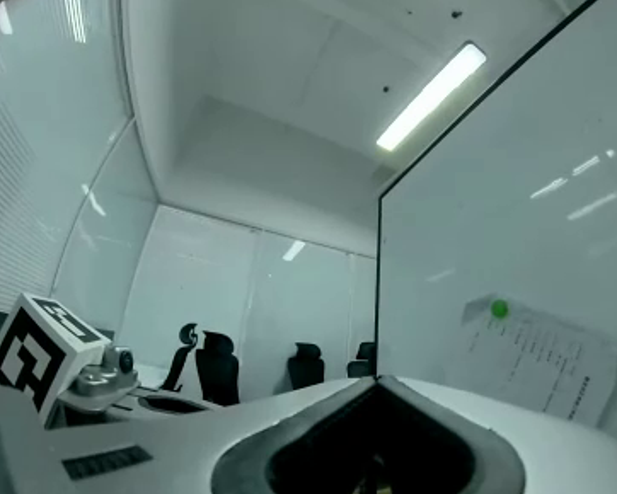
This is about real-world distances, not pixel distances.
Question: what is distance between the point at (x=450, y=106) and the point at (x=331, y=263)
Reply in plain English.
Answer: I'd say 2.35 metres.

Question: How far is the point at (x=331, y=263) from me, looking through this camera? Reply in plain English.
Answer: 3.18 metres.

Question: I'd like the distance from the camera to the point at (x=471, y=106). Reply in plain English.
Answer: 0.54 metres.

Question: Would you say the point at (x=253, y=208) sits under 2 metres away from the camera?
Answer: Nope.

Question: I want to know how far the point at (x=230, y=217) is from the point at (x=471, y=106). Reply in plain English.
Answer: Roughly 2.76 metres in a straight line.

Question: What is the depth value of the point at (x=230, y=217)? Reply in plain English.
Answer: Looks like 2.98 metres.

Question: What distance separates the point at (x=316, y=322) from the camera? Reply in plain English.
Answer: I'd estimate 2.87 metres.

